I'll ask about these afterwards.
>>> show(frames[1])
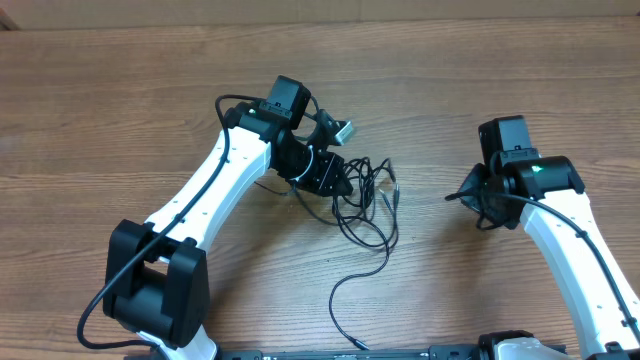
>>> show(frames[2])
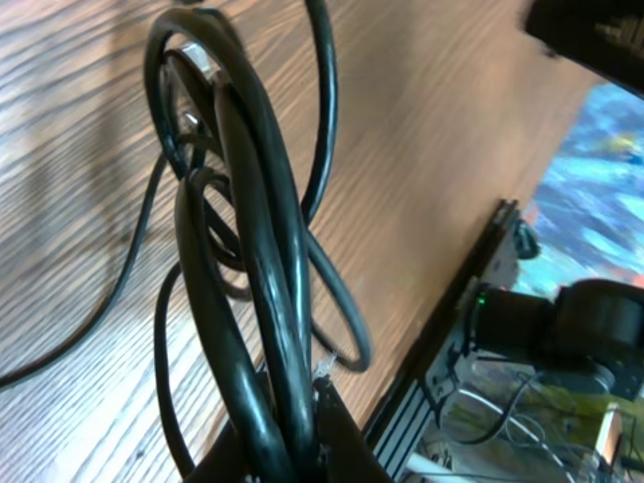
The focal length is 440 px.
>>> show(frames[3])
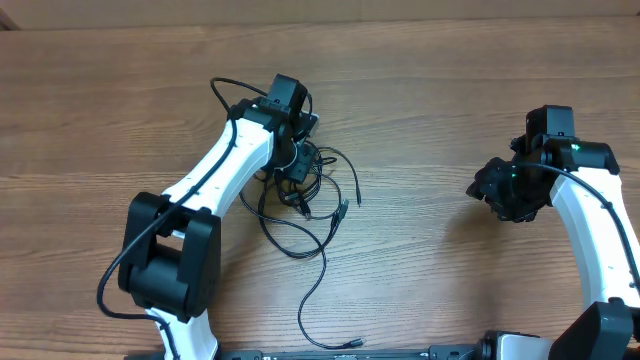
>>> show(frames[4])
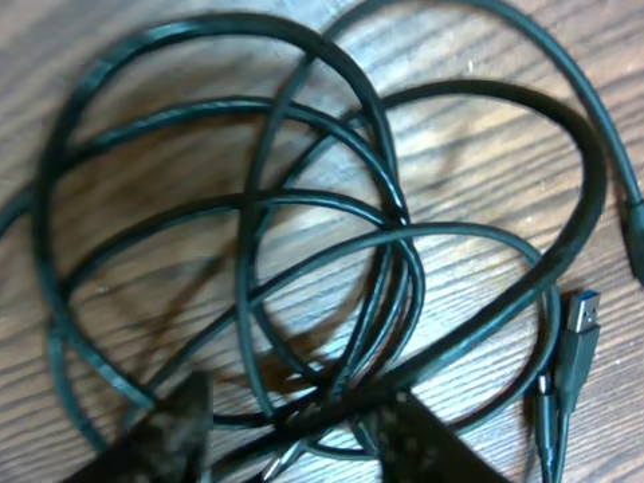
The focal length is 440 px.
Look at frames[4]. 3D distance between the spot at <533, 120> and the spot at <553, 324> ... 7.5 centimeters
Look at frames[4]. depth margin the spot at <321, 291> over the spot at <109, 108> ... 2.6 centimeters
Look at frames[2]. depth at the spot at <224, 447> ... 6.2 centimeters
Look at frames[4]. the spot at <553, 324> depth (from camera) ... 16.5 centimeters
